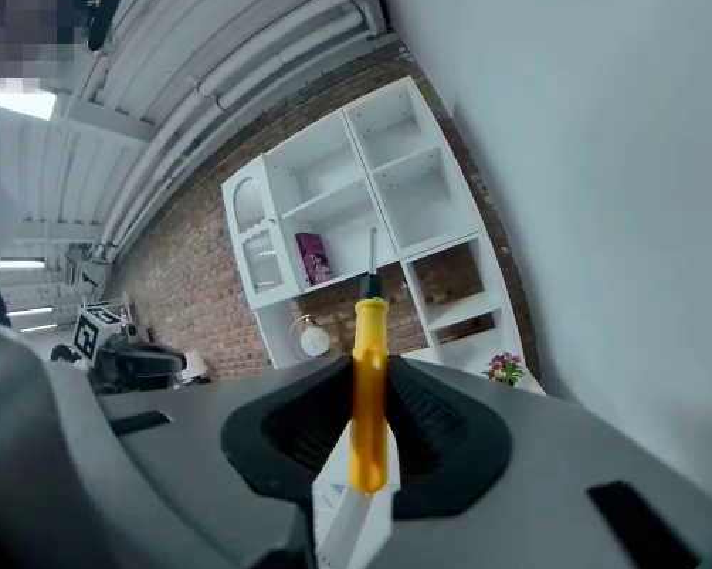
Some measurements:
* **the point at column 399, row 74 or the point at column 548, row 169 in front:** The point at column 548, row 169
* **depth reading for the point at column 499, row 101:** 408 mm
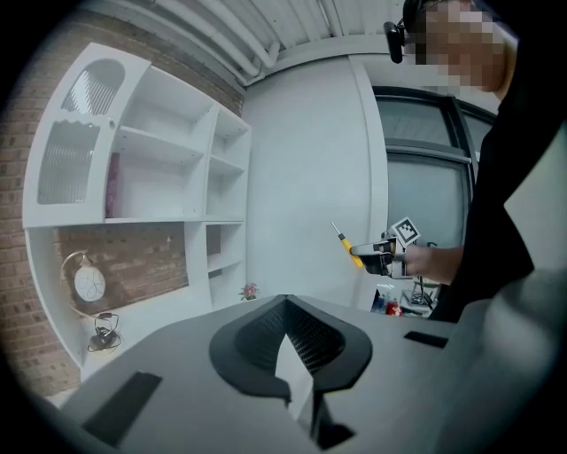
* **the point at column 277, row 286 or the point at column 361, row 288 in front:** The point at column 361, row 288
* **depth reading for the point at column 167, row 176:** 588 mm
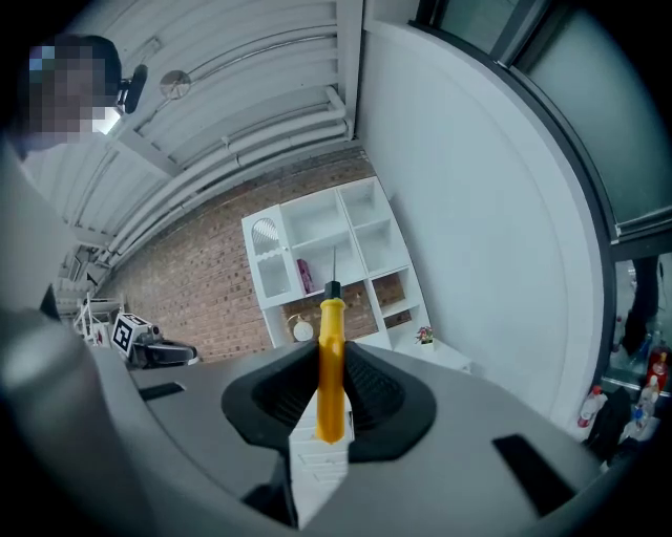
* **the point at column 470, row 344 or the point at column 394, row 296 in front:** The point at column 470, row 344
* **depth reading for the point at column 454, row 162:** 548 mm
